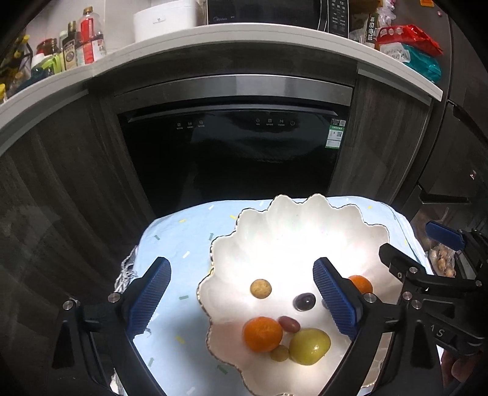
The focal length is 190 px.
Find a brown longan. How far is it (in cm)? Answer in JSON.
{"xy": [261, 288], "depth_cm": 22.1}
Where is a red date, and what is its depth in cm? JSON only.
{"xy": [289, 323], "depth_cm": 18.9}
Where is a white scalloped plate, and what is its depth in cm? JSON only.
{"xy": [305, 241], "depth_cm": 28.2}
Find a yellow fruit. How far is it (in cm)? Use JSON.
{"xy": [310, 346], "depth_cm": 14.6}
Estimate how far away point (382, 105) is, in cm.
33.1
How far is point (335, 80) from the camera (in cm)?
31.2
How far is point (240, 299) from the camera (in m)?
0.224
